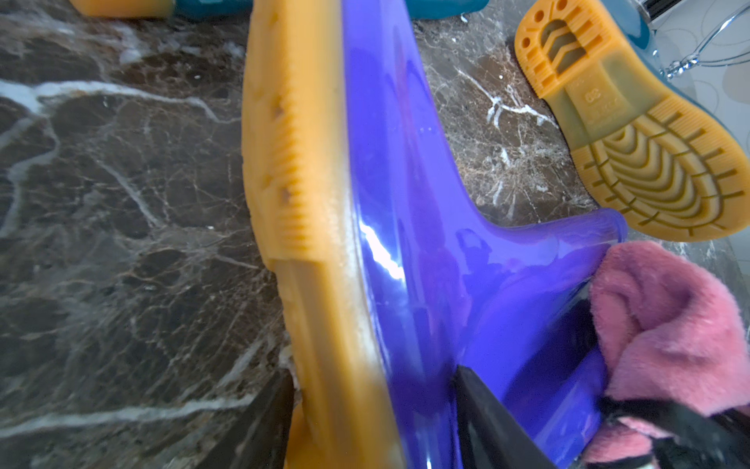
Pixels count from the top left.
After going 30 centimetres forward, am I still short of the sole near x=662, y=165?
No
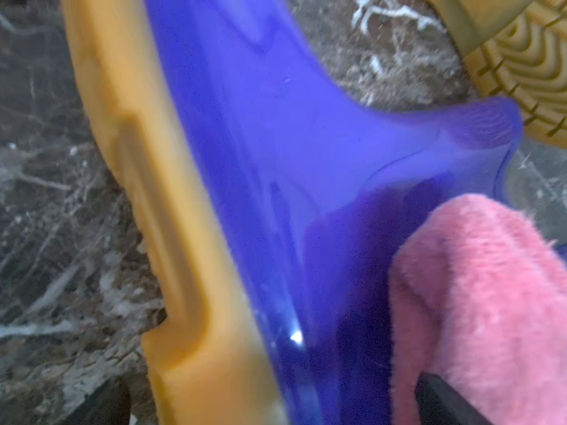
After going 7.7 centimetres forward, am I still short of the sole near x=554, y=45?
Yes
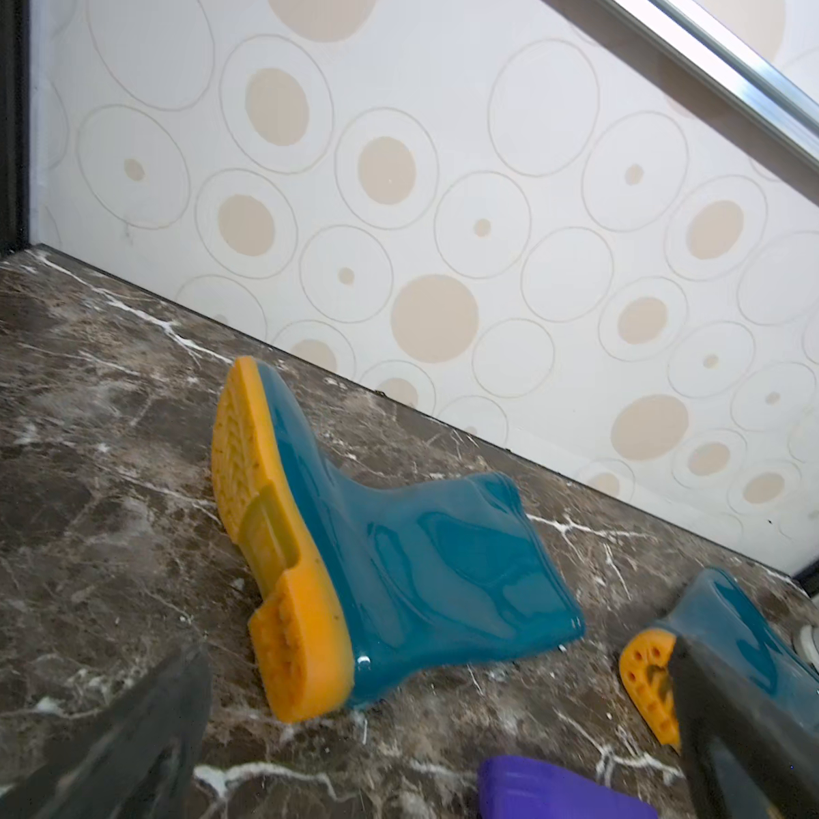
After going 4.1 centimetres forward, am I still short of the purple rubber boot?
Yes
